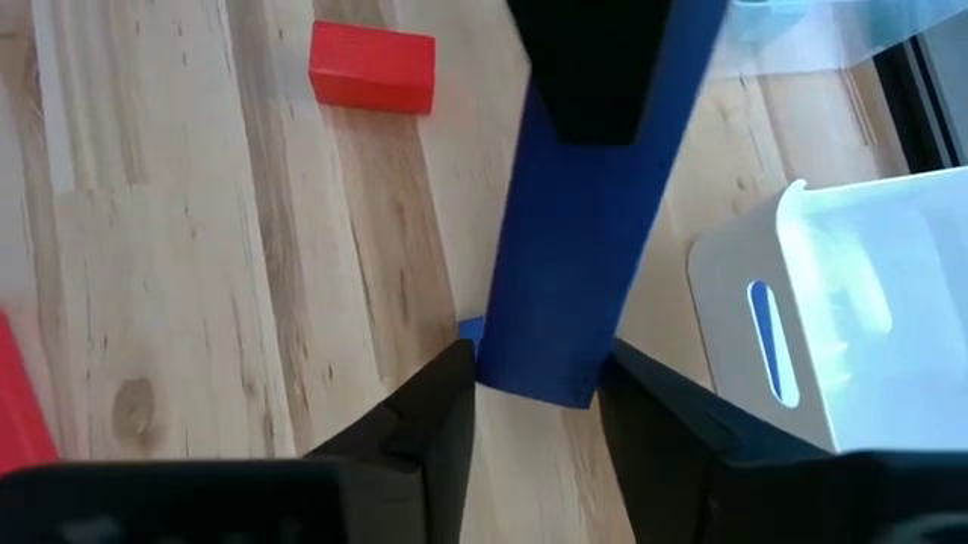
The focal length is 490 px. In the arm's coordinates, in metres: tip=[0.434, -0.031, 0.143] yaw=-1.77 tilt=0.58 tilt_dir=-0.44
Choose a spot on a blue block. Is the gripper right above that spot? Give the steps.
Blue block: at (583, 227)
Going straight down, the gripper lands at: (540, 356)
Offset right in the picture ~ 0.001 m
Offset up in the picture ~ 0.021 m
Picture right, in the arm's axes = (cos(yaw), sin(yaw)) = (cos(-1.77), sin(-1.77)) = (-0.198, -0.980)
Picture up, in the arm's axes = (-sin(yaw), cos(yaw)) = (0.980, -0.198)
Move = offset right * picture right + offset up * picture up = 0.001 * (-0.198, -0.980) + 0.021 * (0.980, -0.198) = (0.020, -0.005) m
Target = tip + move = (0.434, -0.031) + (0.020, -0.005) = (0.454, -0.036) m
Length of the move = sqrt(0.020**2 + (-0.005)**2) = 0.021 m
Lined up (within 0.02 m)? 0.021 >= 0.02, so no
